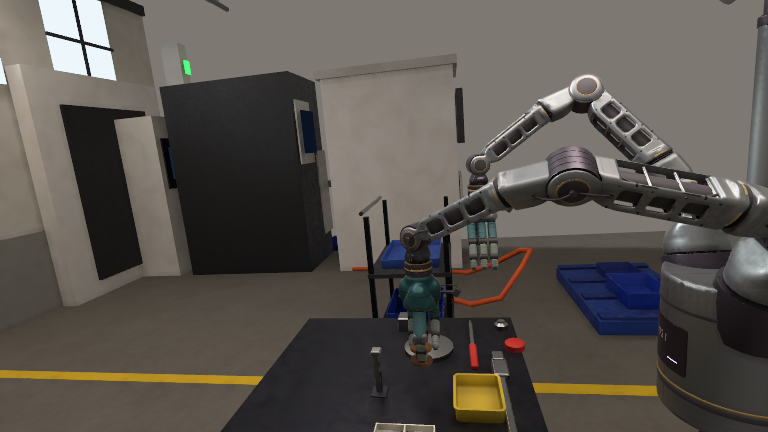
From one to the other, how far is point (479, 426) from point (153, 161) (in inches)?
222.98

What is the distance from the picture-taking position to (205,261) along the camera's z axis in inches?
217.96

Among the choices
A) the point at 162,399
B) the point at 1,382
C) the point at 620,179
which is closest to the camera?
the point at 620,179

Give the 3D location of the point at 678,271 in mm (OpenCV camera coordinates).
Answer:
(837, 158, 1111)

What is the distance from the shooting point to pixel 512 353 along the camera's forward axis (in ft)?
4.548

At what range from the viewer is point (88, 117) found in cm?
497.5

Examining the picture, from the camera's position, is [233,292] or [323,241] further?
[323,241]

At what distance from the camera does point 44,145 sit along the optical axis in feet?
14.626

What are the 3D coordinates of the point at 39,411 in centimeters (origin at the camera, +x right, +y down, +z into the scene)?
(-238.8, 135.5, 270.9)

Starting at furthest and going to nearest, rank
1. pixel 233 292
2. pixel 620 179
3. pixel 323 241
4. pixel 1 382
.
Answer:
pixel 323 241 > pixel 233 292 > pixel 1 382 > pixel 620 179

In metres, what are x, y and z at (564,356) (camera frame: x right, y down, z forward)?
(1.306, 1.016, 2.827)

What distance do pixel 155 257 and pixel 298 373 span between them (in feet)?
17.181

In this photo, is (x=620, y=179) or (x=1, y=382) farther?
(x=1, y=382)

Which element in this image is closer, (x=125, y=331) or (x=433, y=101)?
(x=125, y=331)

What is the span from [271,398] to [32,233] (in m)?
4.898

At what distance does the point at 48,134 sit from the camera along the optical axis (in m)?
4.509

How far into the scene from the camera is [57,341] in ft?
12.476

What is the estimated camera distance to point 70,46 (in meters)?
4.997

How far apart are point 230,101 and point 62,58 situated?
2111 mm

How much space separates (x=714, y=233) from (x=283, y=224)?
185.01 inches

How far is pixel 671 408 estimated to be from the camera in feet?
3.705

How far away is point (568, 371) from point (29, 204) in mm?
5749

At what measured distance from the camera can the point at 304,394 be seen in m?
1.255
